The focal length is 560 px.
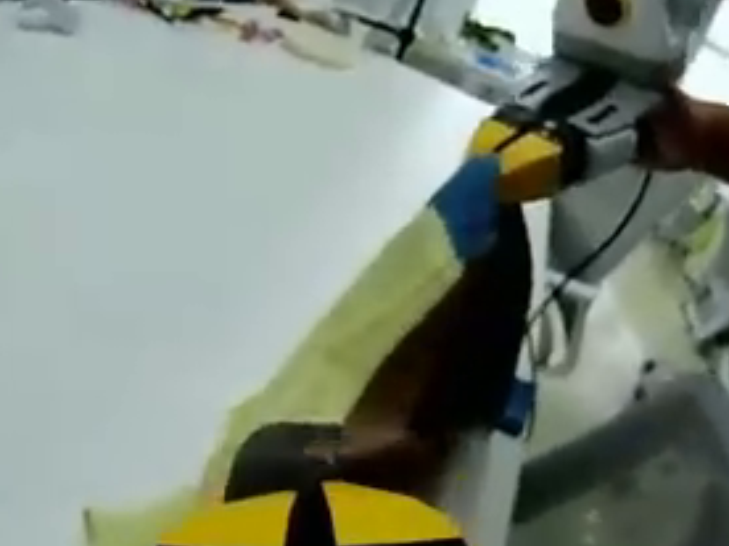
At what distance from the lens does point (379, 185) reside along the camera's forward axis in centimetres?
81.4

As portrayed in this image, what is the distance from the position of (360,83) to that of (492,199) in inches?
48.04

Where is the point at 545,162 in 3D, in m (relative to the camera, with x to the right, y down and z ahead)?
(0.083, -0.049, 0.243)

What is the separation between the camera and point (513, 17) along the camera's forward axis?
515.8cm

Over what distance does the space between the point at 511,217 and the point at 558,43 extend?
4.84 inches

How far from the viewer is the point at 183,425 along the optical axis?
1.091ft

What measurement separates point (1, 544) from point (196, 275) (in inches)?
11.40

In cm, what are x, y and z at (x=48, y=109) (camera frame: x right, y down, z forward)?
(-39.4, -20.2, 60.2)

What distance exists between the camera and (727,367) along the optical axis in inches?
55.81

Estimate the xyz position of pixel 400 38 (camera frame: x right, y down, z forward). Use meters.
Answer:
(0.159, -0.961, 2.165)

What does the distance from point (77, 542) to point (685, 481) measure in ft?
1.193

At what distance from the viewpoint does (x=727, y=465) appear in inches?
11.32

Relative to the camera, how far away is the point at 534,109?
0.273 metres

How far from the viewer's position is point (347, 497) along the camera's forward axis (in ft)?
0.350

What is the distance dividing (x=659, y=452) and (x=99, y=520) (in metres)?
0.357

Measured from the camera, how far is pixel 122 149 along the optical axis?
0.596m

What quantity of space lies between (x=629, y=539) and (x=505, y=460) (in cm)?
13.0

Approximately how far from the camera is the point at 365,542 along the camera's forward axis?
0.291ft

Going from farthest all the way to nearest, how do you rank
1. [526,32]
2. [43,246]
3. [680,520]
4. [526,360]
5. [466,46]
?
[526,32] → [466,46] → [526,360] → [43,246] → [680,520]

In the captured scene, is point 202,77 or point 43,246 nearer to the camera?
point 43,246

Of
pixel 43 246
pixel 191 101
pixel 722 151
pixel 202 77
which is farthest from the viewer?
pixel 202 77

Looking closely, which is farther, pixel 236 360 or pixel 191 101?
pixel 191 101

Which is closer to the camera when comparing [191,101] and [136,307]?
[136,307]
